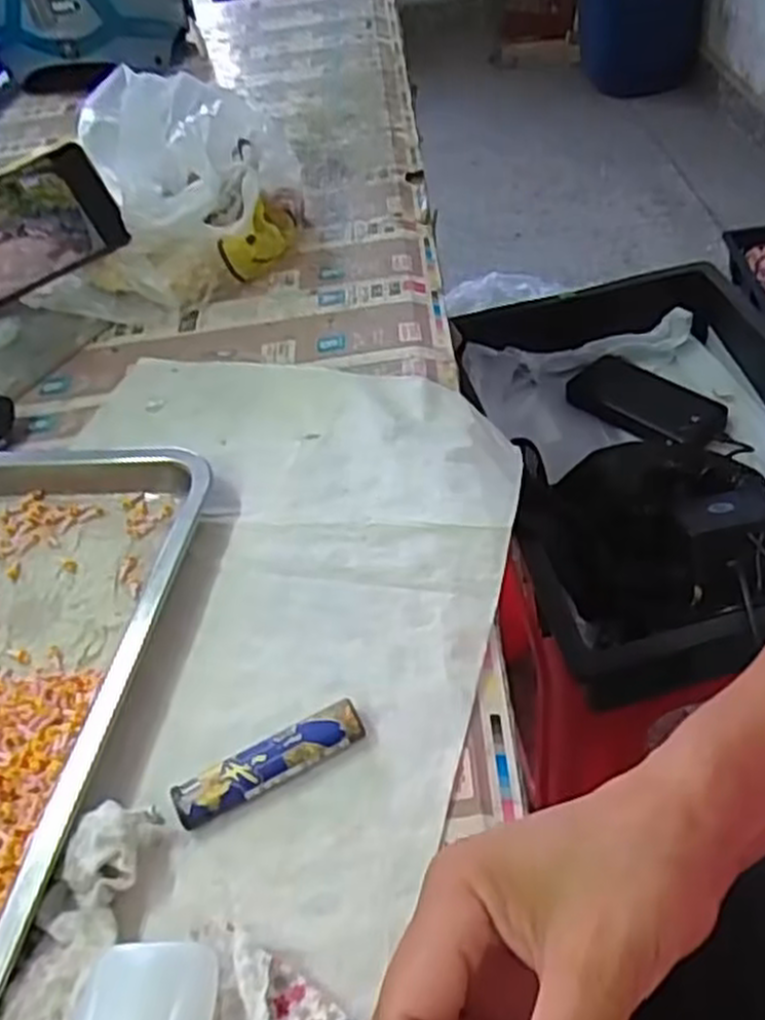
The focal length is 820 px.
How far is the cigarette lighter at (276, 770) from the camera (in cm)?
34.9
